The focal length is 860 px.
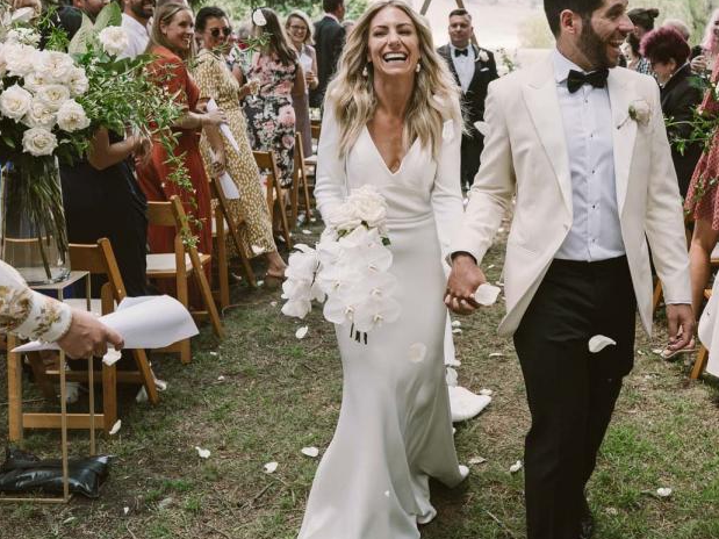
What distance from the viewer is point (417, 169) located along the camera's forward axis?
3.89 metres

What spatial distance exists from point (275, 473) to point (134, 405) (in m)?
1.39

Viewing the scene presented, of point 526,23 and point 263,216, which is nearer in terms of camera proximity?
point 263,216

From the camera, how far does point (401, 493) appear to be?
13.0ft

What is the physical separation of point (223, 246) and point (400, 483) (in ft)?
13.3

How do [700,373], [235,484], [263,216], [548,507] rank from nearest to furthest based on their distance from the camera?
[548,507]
[235,484]
[700,373]
[263,216]

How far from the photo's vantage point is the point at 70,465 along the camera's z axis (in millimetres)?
4811

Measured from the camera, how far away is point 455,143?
13.2ft

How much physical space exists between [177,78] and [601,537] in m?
4.41

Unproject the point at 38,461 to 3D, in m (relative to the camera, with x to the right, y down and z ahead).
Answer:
(-1.64, 0.98, 4.80)

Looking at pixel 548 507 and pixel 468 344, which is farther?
pixel 468 344

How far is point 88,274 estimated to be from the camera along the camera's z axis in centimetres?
455

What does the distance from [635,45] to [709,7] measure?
3591cm

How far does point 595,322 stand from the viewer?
129 inches

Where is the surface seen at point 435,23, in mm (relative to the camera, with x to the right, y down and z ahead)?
(5446, -17734, 61066)

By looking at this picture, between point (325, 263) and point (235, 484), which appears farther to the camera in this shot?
point (235, 484)

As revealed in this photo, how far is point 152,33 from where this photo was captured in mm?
6685

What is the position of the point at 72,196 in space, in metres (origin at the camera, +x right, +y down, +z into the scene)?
(-1.70, -0.45, 5.42)

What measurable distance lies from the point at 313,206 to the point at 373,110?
7.76 m

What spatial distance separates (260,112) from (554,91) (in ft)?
23.5

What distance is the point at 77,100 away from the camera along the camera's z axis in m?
4.03

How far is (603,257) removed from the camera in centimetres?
327

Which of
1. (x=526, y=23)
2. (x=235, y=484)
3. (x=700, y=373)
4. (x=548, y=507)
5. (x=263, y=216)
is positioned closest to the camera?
(x=548, y=507)
